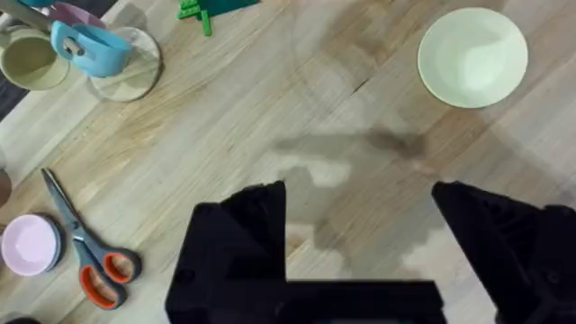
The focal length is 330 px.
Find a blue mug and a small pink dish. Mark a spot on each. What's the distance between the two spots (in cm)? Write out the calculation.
Blue mug: pixel (101, 59), depth ≈ 32.6 cm
Small pink dish: pixel (31, 247), depth ≈ 43.4 cm
Offset across the image ≈ 26.3 cm
Depth offset = 43.4 − 32.6 = 10.8 cm
Total distance = √(offset across the image² + depth offset²) = √(26.3² + 10.8²) = 28.4 cm
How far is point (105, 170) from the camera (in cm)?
43.5
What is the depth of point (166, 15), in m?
0.436
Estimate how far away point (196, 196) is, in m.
0.414
